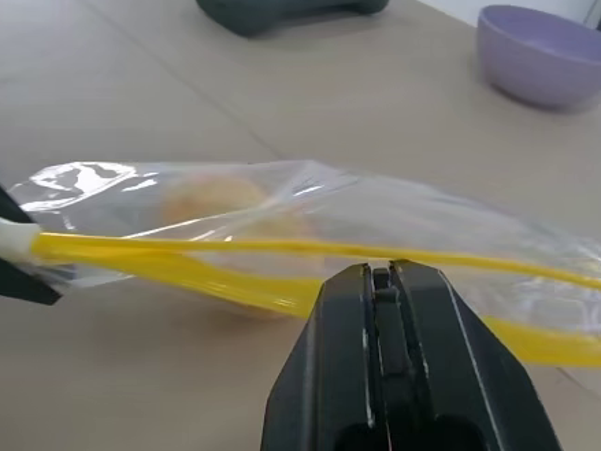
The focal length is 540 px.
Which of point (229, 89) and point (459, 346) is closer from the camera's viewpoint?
point (459, 346)

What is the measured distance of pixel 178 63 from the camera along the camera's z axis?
1.306 feet

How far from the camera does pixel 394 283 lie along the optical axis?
83 millimetres

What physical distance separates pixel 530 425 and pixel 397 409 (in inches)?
0.59

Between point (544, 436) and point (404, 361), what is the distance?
0.71 inches

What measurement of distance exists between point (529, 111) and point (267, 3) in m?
0.239

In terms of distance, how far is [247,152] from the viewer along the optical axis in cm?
31.5

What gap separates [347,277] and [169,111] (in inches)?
11.02

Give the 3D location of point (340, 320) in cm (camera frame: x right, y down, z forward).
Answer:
(0.5, 1.3, 7.3)

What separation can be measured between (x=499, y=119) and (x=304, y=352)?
40.9 cm

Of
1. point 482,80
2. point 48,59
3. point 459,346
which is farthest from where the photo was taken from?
point 482,80

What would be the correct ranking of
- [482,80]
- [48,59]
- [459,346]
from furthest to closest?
[482,80] → [48,59] → [459,346]

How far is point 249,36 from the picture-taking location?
46.6cm

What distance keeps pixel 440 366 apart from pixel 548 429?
0.045 feet

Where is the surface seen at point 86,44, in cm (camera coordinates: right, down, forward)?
(-15.3, -13.0, 39.6)

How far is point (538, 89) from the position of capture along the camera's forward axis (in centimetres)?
44.3

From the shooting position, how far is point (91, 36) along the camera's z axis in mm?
409

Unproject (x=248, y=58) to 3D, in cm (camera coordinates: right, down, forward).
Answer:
(-4.0, -13.1, 42.8)

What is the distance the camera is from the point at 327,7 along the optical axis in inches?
20.41

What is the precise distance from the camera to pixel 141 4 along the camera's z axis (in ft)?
1.579

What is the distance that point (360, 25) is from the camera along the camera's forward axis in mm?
552
